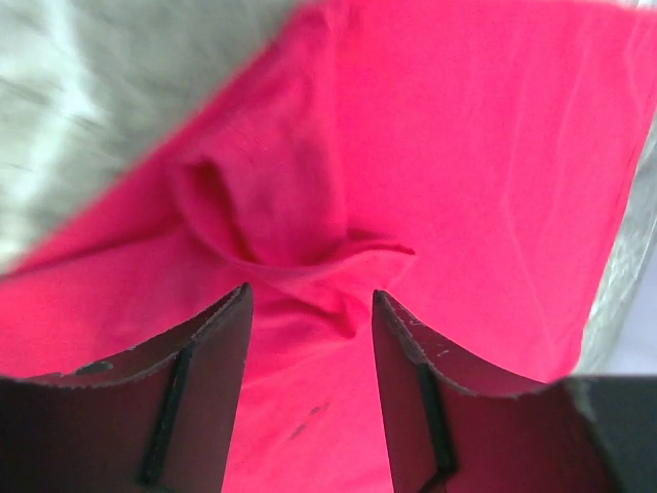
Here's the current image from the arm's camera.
the fabric at 434,153 lateral offset	right: 6.6 cm
the fabric at 434,153 camera depth	23.0 cm
